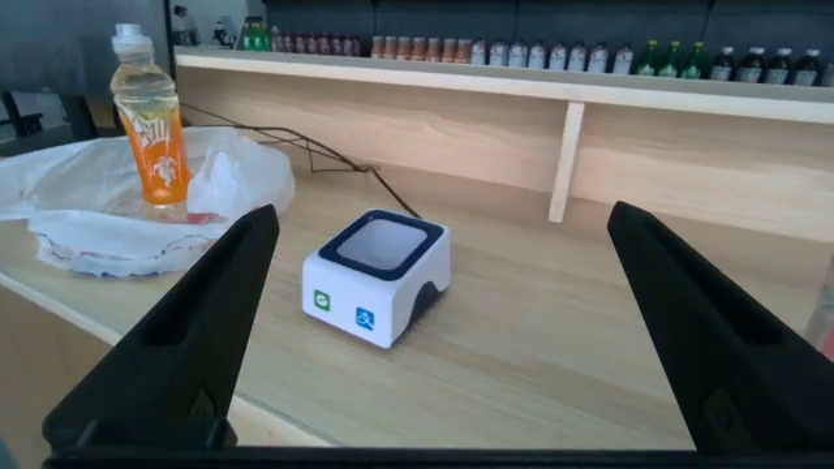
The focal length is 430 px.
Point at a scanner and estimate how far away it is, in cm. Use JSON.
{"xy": [378, 278], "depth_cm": 33.4}
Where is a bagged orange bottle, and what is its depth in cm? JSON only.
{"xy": [150, 123], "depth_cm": 51.2}
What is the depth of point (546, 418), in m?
0.293
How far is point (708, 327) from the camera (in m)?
0.082
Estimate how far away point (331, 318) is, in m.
0.351
